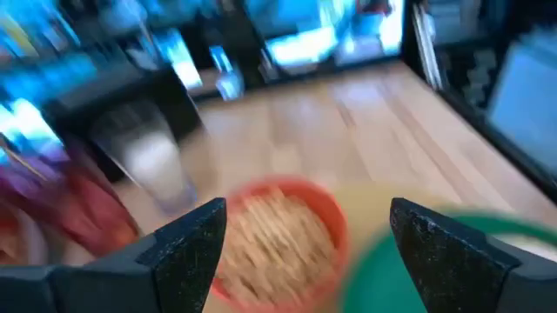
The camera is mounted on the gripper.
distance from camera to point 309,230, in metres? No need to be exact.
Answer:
Roughly 0.31 m.
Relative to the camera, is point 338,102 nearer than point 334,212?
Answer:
no
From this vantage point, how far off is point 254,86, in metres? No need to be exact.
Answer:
Looks like 0.67 m.
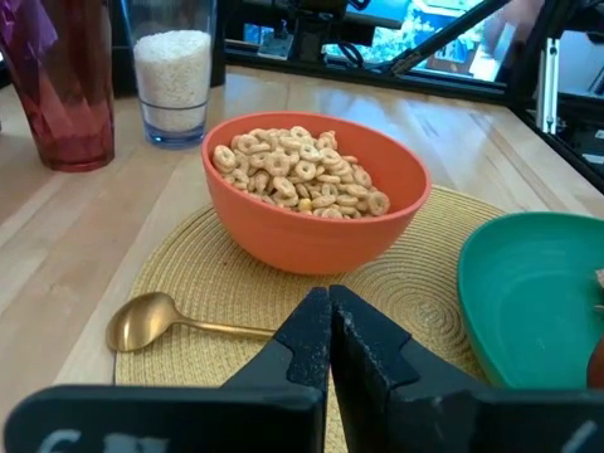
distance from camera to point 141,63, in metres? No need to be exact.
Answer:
Roughly 0.36 m.
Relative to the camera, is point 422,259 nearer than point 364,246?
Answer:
no
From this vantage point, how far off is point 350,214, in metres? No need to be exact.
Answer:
Looks like 0.29 m.
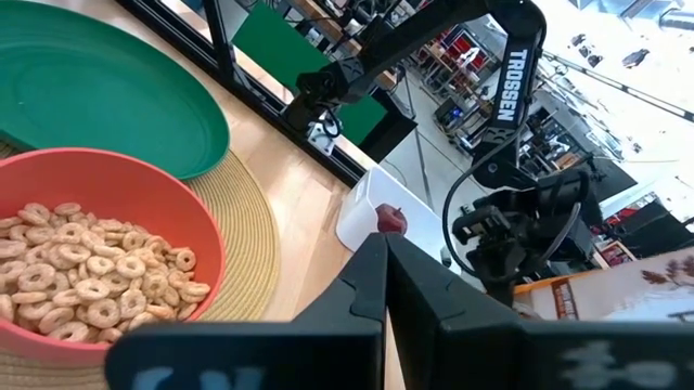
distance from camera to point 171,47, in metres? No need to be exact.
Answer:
Roughly 0.58 m.
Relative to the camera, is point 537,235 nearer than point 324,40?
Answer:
yes
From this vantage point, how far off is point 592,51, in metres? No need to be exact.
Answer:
Looks like 4.13 m.
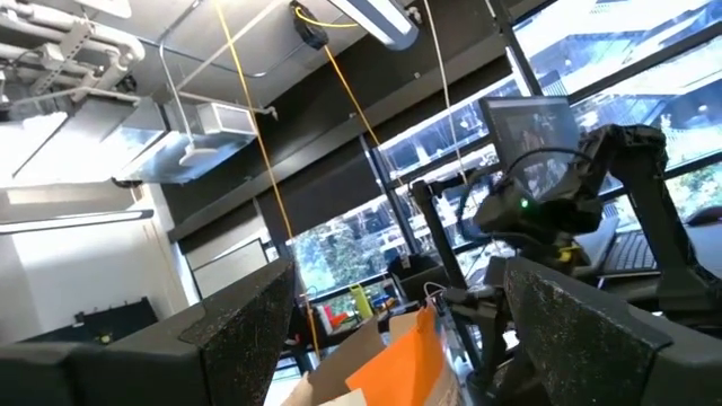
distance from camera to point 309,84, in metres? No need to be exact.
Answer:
Roughly 3.62 m.
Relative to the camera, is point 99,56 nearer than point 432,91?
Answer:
yes
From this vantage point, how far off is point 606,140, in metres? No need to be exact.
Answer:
Looks like 0.55 m.
